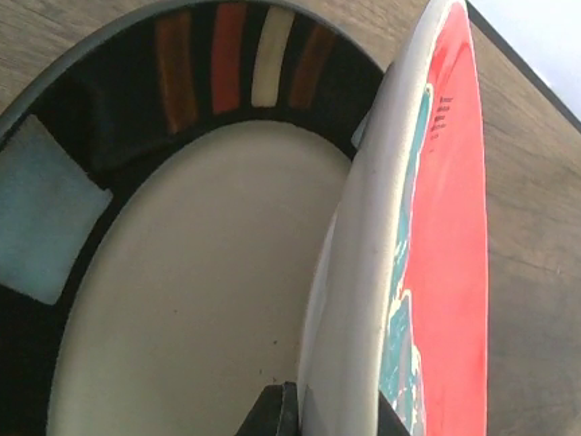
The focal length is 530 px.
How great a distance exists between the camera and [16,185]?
9.4cm

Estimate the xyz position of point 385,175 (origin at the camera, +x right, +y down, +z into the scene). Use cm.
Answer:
(1.4, -0.6, 7.8)

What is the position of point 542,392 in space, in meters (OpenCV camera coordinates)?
(0.220, 0.152, 0.444)

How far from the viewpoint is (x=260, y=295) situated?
163 mm

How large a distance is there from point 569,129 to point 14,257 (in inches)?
23.00

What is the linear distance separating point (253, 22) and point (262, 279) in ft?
0.248

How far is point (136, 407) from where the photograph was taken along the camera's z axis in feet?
0.410

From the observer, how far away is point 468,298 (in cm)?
22.0

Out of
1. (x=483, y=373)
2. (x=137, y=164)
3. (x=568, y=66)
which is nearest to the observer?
(x=137, y=164)

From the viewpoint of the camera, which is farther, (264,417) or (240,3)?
(240,3)

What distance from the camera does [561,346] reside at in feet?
1.597

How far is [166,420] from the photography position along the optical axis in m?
0.131

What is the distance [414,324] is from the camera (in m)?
0.180

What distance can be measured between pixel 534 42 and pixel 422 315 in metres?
0.405

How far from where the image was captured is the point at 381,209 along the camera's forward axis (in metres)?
0.076

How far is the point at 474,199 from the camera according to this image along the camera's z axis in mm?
211

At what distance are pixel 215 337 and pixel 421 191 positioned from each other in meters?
0.080

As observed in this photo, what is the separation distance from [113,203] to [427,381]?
0.133 m

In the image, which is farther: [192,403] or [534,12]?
[534,12]

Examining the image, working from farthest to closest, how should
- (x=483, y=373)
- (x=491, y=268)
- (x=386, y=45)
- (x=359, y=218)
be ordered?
(x=491, y=268) → (x=386, y=45) → (x=483, y=373) → (x=359, y=218)

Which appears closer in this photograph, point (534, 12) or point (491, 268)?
point (491, 268)

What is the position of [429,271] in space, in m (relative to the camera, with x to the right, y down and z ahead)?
(0.051, 0.020, 0.191)
